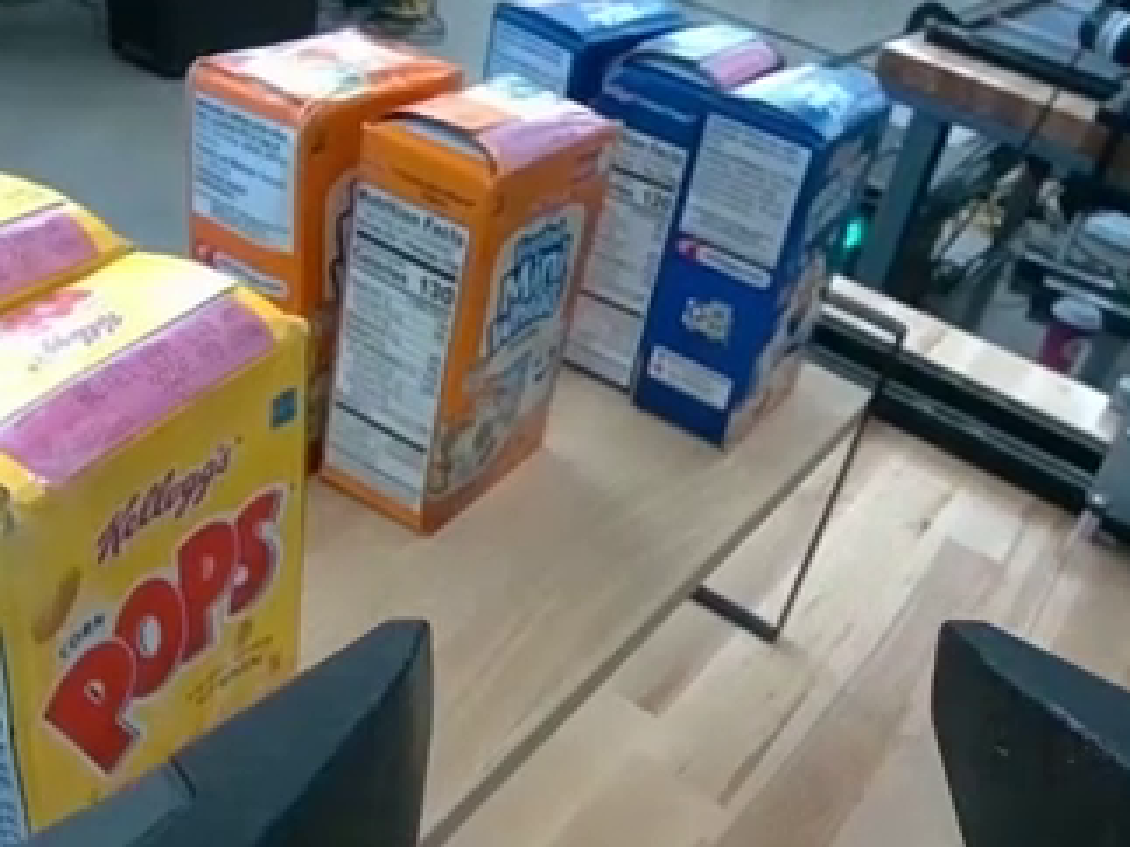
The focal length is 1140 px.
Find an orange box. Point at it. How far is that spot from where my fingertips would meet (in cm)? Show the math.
Where the fingertips would meet: pixel (700, 676), depth ≈ 11.0 cm
Orange box: pixel (491, 155), depth ≈ 28.5 cm
Forward = object depth - fingertip depth = 28.5 - 11.0 = 17.5 cm
Right of the fingertips ≈ -3.6 cm
Down from the fingertips ≈ -10.0 cm
Total distance = √(forward² + right² + down²) = √(17.5² + (-3.6)² + (-10.0)²) = 20.5 cm
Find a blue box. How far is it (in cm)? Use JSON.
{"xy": [792, 131], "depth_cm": 35.8}
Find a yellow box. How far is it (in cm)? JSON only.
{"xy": [54, 467], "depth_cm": 16.4}
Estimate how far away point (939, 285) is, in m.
2.546
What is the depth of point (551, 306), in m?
0.348
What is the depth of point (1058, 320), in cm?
233.6
